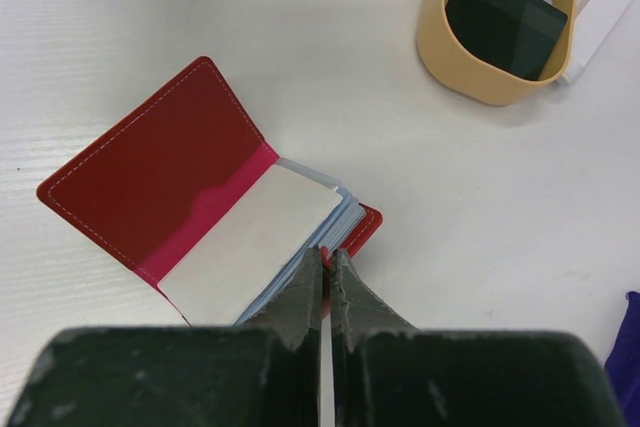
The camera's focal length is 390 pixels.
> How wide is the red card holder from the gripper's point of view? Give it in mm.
68 millimetres
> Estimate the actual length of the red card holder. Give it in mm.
101 millimetres
